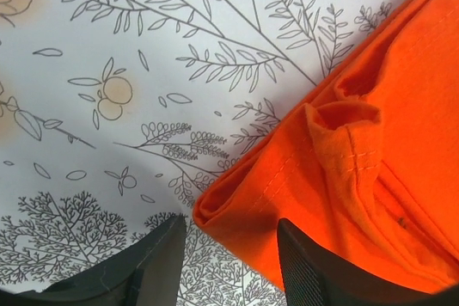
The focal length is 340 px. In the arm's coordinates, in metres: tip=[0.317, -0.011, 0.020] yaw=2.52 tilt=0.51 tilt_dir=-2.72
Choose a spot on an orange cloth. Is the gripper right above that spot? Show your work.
Orange cloth: pixel (388, 164)
Going straight down, the gripper lands at: (228, 225)
Error right in the image ≈ 0.074 m
Error up in the image ≈ 0.024 m
Image right, in the arm's axes = (cos(yaw), sin(yaw)) = (cos(2.52), sin(2.52)) = (-0.813, 0.582)
Image up, in the arm's axes = (-sin(yaw), cos(yaw)) = (-0.582, -0.813)
Move = error right × image right + error up × image up = 0.074 × (-0.813, 0.582) + 0.024 × (-0.582, -0.813) = (-0.074, 0.024) m
Goal = tip + move = (0.317, -0.011) + (-0.074, 0.024) = (0.243, 0.013) m
Distance to move = √((-0.074)² + 0.024²) = 0.078 m
Lined up (within 0.02 m)? 0.078 ≥ 0.02, so no
